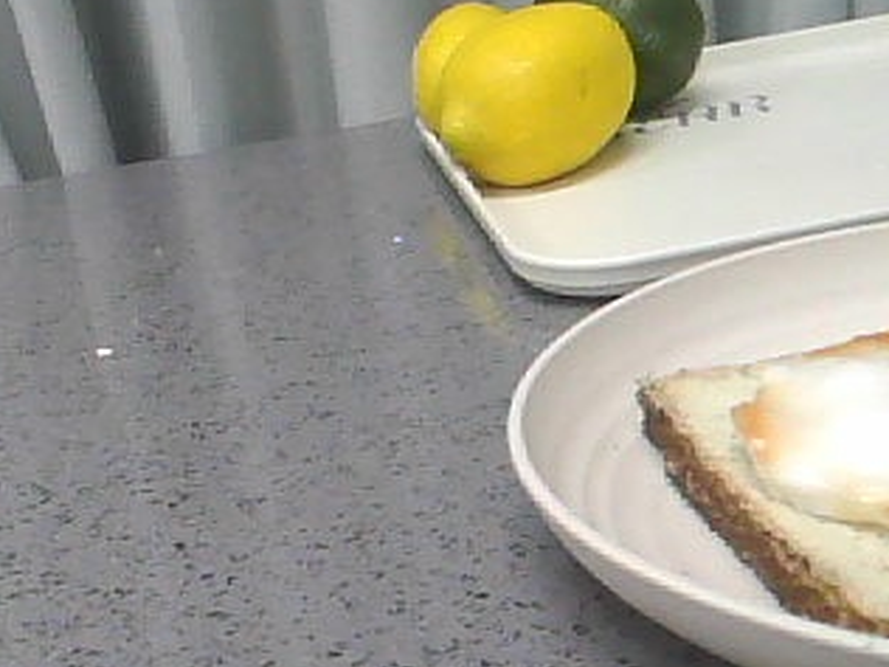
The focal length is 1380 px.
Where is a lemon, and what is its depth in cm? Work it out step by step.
Pixel: (535, 88)
Endpoints: (441, 139), (628, 46)
Span in the image = √((628 − 441)² + (139 − 46)²) = 209 px
Real span ≈ 7.8 cm
Distance from the camera = focal length × real span / span in the image = 1380 × 7.8 / 209 = 51.5 cm
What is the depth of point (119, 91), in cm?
69.7
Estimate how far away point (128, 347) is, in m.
0.446
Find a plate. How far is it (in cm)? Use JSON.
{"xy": [828, 285], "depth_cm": 34.6}
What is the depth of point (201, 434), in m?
0.373
